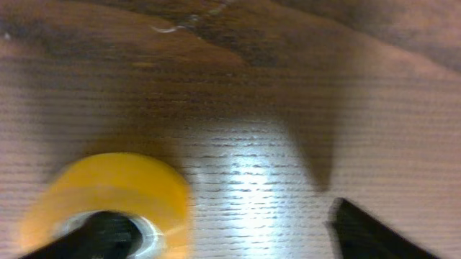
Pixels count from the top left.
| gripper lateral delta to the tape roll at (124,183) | 3 centimeters left |
